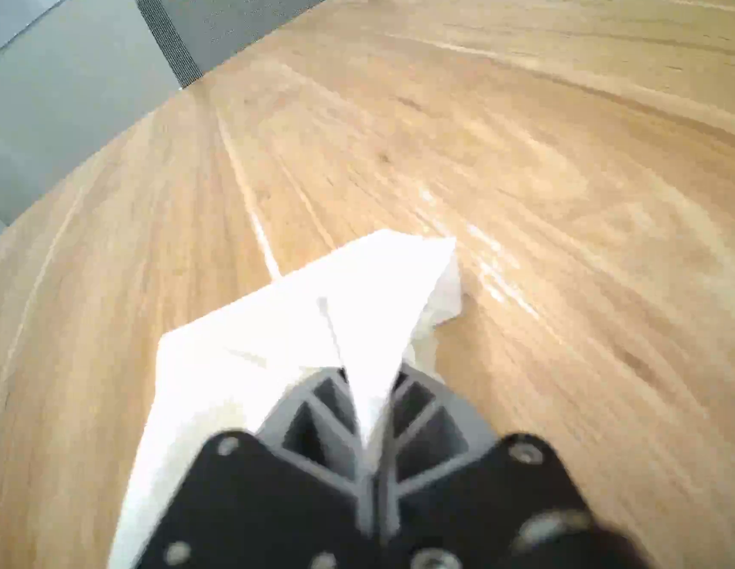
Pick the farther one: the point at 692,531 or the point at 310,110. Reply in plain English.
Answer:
Of the pair the point at 692,531 and the point at 310,110, the one farther out is the point at 310,110.
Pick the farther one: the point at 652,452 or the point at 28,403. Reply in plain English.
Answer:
Of the pair the point at 652,452 and the point at 28,403, the one farther out is the point at 28,403.
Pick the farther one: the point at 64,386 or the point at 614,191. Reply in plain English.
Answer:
Of the pair the point at 64,386 and the point at 614,191, the one farther out is the point at 64,386.
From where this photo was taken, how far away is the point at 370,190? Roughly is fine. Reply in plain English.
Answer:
The distance between the lens and the point at 370,190 is 19 cm.
